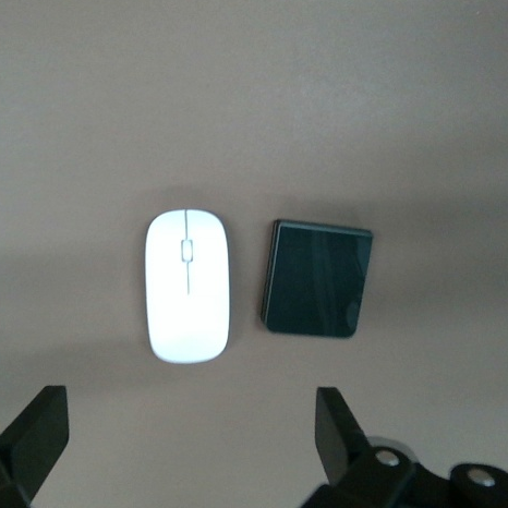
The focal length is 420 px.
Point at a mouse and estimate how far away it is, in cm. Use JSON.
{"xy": [186, 257], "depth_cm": 28.6}
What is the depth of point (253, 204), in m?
0.307
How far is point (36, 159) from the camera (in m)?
0.288
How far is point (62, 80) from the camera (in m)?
0.282
